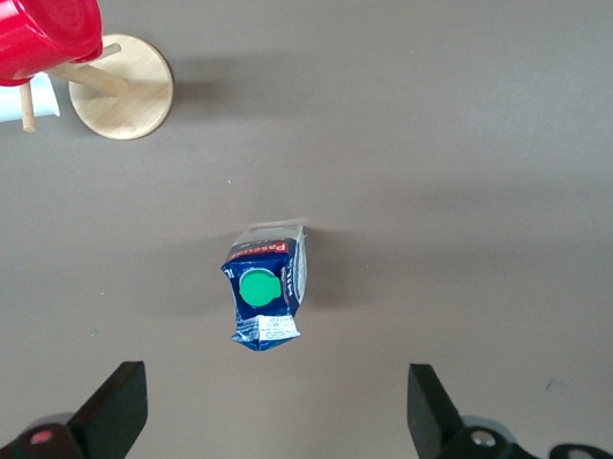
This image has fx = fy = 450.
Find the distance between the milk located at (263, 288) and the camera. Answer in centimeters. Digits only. 39.0
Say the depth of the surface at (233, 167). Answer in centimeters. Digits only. 56.4
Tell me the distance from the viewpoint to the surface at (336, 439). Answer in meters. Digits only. 0.631
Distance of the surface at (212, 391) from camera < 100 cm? Yes.
